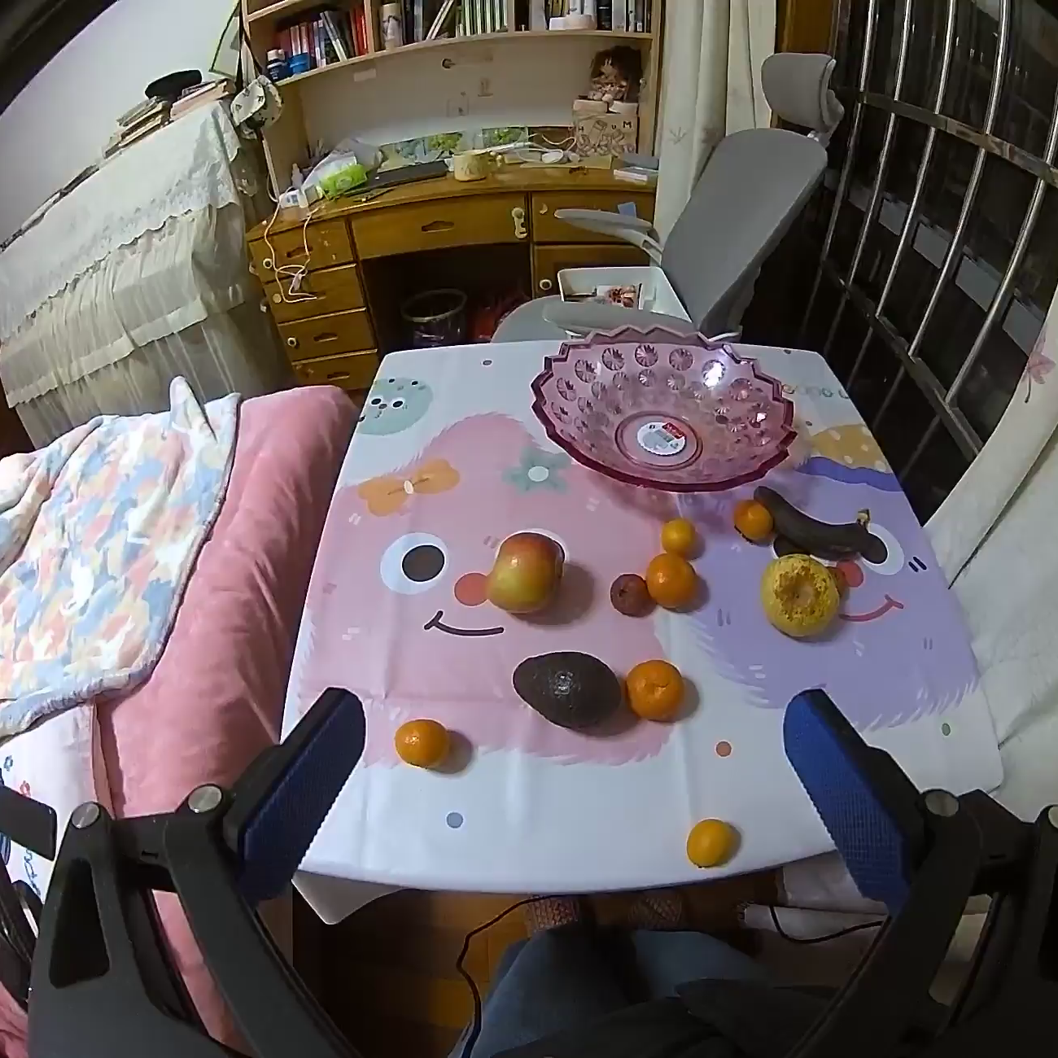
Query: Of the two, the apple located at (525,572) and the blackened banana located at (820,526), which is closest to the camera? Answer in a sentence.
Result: Between the apple located at (525,572) and the blackened banana located at (820,526), the lens is nearest to the apple.
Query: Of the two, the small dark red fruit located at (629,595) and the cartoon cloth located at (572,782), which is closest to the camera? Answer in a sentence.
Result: Between the small dark red fruit located at (629,595) and the cartoon cloth located at (572,782), the lens is nearest to the cartoon cloth.
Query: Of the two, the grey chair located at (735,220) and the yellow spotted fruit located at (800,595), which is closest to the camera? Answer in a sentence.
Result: Between the grey chair located at (735,220) and the yellow spotted fruit located at (800,595), the lens is nearest to the yellow spotted fruit.
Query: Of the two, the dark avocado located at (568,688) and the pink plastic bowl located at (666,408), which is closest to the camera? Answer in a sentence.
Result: Between the dark avocado located at (568,688) and the pink plastic bowl located at (666,408), the lens is nearest to the dark avocado.
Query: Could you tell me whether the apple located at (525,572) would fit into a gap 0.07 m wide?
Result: Yes
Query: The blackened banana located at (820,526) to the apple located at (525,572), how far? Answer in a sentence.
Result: The real-world distance between the blackened banana located at (820,526) and the apple located at (525,572) is approximately 11.5 in.
